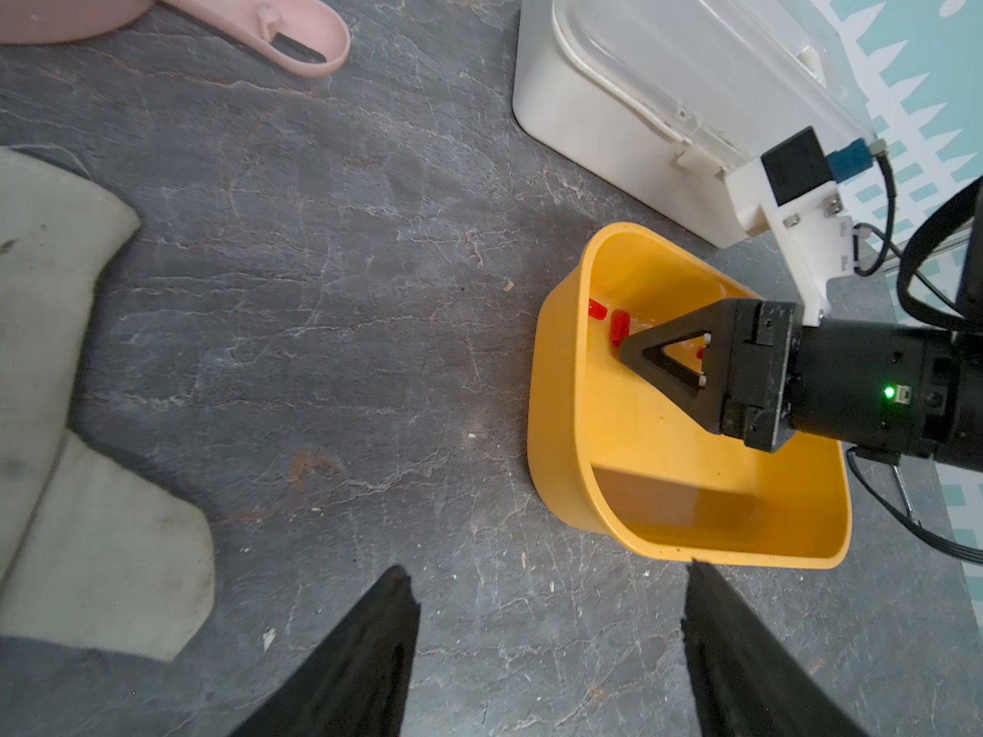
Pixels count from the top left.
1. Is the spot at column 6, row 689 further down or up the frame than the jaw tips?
down
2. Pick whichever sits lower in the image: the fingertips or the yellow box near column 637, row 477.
the fingertips
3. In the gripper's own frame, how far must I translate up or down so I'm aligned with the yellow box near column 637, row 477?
down: 97 mm
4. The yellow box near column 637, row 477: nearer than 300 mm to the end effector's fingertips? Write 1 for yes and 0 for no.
1
